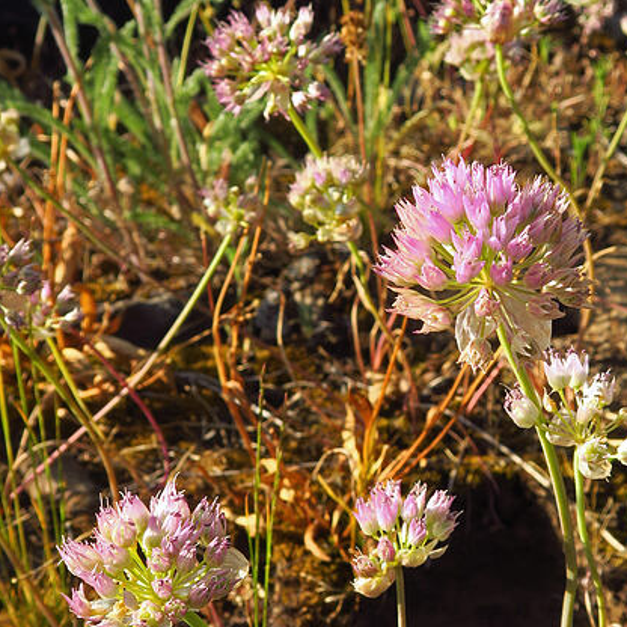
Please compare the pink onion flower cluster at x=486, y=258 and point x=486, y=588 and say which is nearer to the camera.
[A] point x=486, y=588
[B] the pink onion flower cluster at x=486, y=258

B

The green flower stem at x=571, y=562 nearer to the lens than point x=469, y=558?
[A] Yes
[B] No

A

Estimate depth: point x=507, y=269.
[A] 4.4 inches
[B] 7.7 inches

B

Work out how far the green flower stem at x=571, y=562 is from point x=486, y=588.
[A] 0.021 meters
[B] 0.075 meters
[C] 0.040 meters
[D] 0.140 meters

D

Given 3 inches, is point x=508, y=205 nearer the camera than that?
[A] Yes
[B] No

B

